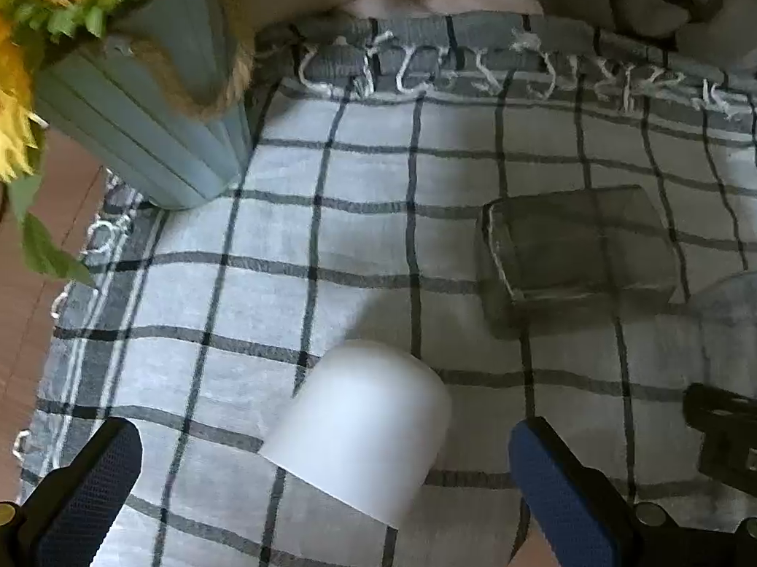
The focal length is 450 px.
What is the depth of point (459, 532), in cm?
18.6
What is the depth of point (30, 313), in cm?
31.2
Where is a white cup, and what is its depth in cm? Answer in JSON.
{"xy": [364, 428], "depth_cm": 16.0}
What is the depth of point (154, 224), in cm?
31.4
